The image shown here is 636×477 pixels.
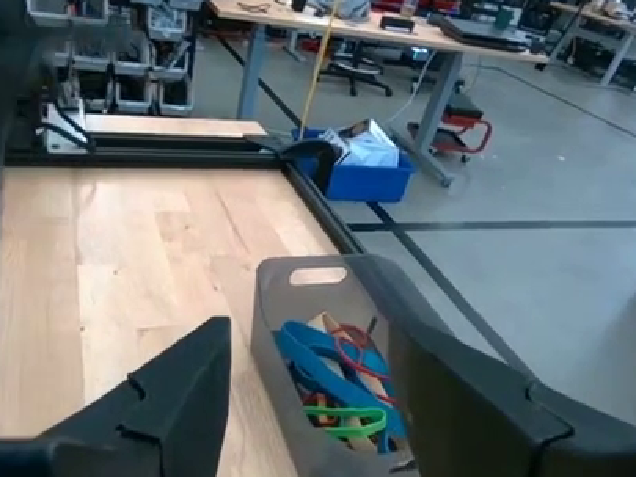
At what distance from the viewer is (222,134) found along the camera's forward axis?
0.831 meters

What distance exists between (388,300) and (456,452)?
1.343 ft

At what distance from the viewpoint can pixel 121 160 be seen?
66.7 cm

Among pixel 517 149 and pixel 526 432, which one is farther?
pixel 517 149

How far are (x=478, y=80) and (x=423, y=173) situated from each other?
2.739 meters

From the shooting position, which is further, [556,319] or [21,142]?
[556,319]

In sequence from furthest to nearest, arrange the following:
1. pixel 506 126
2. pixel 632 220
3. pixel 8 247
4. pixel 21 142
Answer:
1. pixel 506 126
2. pixel 632 220
3. pixel 21 142
4. pixel 8 247

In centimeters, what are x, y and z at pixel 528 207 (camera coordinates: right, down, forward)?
(117.1, -16.9, 301.5)

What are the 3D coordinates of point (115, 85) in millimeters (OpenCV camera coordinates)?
(-922, -696, 2232)

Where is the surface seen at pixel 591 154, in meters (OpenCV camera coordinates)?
(2.035, -0.627, 4.081)

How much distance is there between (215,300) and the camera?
496 mm

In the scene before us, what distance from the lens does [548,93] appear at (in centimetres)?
546.1

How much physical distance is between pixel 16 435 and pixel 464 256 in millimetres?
2249

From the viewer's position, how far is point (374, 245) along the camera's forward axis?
2303 mm

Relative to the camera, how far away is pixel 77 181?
61.8 cm

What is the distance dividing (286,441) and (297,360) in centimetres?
6.8

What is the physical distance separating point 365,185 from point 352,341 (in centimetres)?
217.2

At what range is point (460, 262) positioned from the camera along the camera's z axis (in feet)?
7.732

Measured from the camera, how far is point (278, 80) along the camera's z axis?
402.0 centimetres

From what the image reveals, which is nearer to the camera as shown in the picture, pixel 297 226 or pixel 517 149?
pixel 297 226

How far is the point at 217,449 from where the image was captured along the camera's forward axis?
0.289 feet

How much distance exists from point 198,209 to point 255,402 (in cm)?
29.6

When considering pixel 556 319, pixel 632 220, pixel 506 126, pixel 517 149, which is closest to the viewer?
pixel 556 319
